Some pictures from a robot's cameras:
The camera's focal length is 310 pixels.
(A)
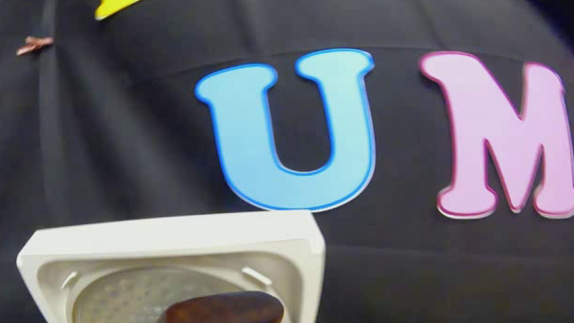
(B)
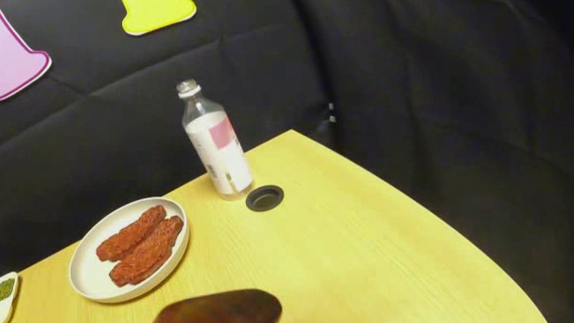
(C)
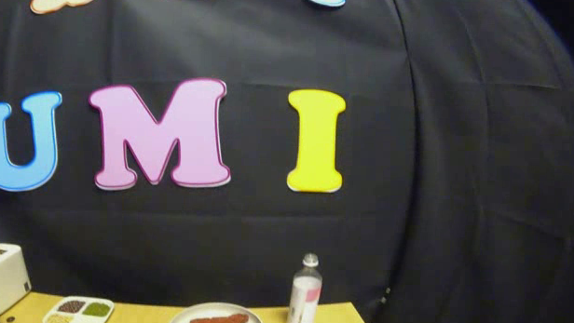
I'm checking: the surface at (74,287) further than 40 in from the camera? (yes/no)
No
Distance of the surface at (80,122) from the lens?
24.6 in
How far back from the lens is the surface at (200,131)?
28.7 in
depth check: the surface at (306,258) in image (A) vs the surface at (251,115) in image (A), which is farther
The surface at (251,115) in image (A)
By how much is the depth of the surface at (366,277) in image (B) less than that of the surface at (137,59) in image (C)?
16.5 in
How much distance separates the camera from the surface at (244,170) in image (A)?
20.5 in
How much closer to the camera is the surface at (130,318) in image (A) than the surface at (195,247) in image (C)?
22.0 in
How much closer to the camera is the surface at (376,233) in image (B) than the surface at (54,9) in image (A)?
11.4 in
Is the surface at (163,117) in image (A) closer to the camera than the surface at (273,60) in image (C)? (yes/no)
Yes
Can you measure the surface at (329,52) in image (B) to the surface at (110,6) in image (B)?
19.6 in
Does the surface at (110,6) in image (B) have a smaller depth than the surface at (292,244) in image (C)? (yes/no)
Yes
